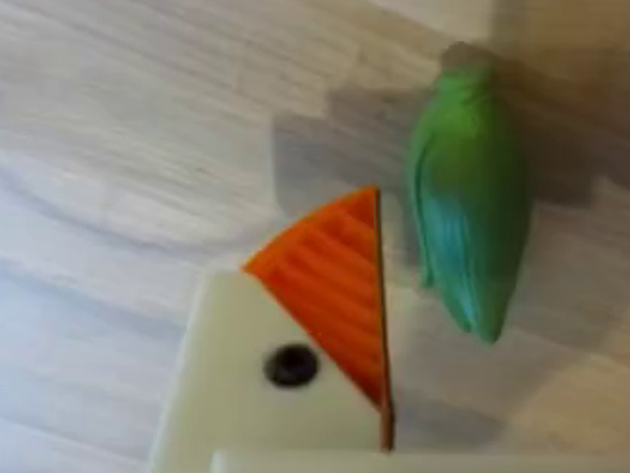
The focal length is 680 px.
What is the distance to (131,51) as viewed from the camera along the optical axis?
8.37 inches

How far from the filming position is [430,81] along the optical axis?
0.204 meters

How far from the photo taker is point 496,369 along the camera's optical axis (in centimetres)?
26.1

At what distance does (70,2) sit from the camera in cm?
20.7

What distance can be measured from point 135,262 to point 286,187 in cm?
6.7

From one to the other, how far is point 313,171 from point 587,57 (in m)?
0.093

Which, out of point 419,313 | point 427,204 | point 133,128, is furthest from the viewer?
point 419,313

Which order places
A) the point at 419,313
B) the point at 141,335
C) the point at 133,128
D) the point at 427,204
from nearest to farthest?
the point at 427,204 → the point at 133,128 → the point at 419,313 → the point at 141,335

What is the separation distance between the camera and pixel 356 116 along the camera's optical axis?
0.700 ft

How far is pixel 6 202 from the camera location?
0.817ft

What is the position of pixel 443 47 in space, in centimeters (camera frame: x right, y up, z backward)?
(3.8, 5.6, -19.8)

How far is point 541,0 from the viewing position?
187 millimetres

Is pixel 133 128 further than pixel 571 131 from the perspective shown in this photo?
Yes

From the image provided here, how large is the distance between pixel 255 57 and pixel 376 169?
0.171 feet

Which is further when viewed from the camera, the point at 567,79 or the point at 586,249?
the point at 586,249

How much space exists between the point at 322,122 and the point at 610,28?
0.297ft

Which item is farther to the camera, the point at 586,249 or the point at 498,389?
the point at 498,389

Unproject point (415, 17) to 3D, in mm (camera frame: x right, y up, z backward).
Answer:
(30, 64, -195)

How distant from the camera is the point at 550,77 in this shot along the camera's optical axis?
0.649 feet

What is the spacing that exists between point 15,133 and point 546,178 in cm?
17.5

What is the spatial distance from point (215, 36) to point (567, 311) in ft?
0.505

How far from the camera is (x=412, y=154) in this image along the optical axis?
195 mm

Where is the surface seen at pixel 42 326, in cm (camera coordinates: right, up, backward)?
(-10.6, -3.5, -27.9)
